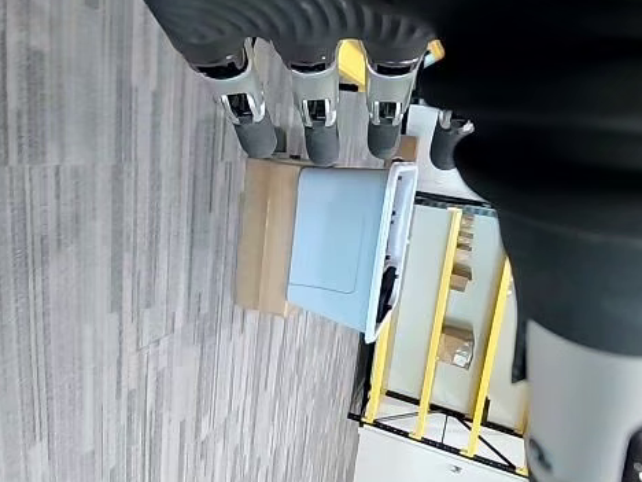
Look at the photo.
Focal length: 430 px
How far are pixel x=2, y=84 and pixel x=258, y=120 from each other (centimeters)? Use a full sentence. As the crow flies, pixel x=2, y=84 to pixel x=258, y=120 is 56.5 cm.
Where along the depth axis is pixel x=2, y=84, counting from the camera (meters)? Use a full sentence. The estimated depth of pixel x=2, y=84 from the camera is 0.562 m.
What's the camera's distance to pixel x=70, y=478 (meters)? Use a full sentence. The camera sees pixel x=70, y=478 at a depth of 0.787 m.
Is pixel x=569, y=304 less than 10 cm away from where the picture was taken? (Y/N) Y
